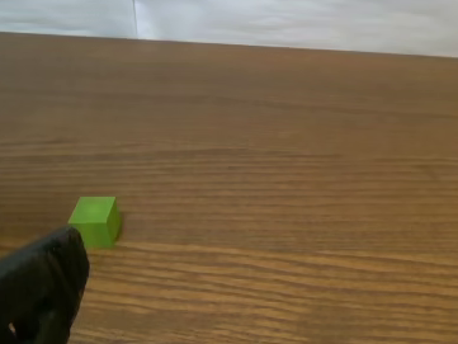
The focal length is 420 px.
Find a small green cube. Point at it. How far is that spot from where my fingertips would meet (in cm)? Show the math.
Where the fingertips would meet: at (288, 252), depth ≈ 9.9 cm
Small green cube: at (95, 221), depth ≈ 28.8 cm
Ahead = object depth − fingertip depth = 28.8 − 9.9 = 18.9 cm
Right of the fingertips ≈ -13.4 cm
Down from the fingertips ≈ 3.7 cm
Straight-line distance = √(ahead² + right² + down²) = √(18.9² + (-13.4)² + 3.7²) = 23.5 cm
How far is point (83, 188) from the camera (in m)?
0.357
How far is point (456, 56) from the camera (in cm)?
64.1
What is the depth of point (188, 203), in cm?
34.7
